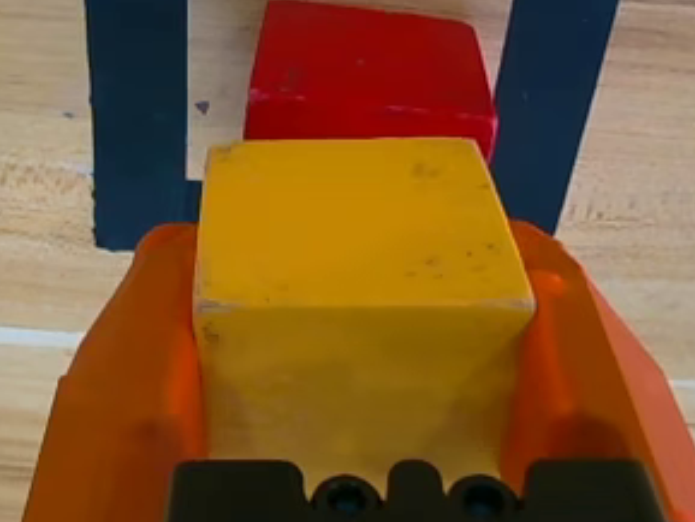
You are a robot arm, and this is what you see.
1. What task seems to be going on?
Moving or placing coloured blocks
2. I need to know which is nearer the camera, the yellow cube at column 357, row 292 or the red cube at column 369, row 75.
yellow cube
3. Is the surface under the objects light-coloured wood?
Yes, it is.
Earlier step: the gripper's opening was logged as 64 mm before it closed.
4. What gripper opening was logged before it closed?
The logged gripper opening was 64 mm.
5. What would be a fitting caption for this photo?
An orange gripper holds a yellow block near a red block on a wooden surface marked with dark tape.
